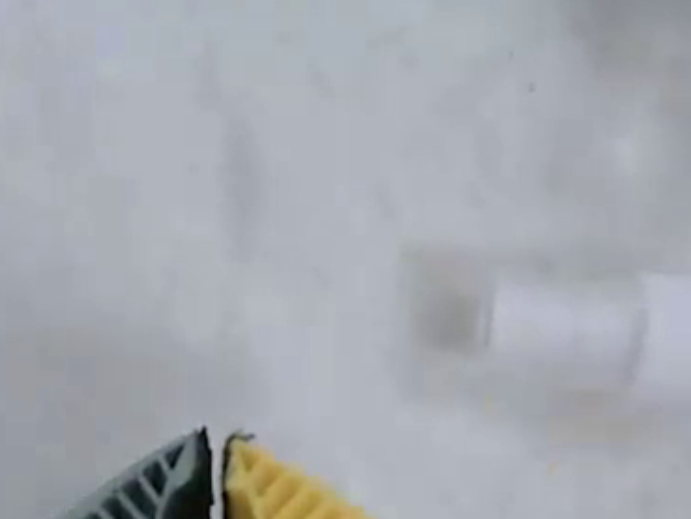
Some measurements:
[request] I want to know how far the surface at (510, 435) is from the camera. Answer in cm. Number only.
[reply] 14.4
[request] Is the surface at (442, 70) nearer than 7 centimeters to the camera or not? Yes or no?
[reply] No.
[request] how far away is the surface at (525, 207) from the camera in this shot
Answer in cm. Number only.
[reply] 14.8
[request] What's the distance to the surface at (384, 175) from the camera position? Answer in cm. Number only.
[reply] 14.9
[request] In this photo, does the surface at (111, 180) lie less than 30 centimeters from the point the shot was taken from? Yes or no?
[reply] Yes.
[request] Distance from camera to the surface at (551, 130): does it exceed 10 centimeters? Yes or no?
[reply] Yes.
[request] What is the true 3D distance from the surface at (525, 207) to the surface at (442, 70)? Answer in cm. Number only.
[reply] 2.7
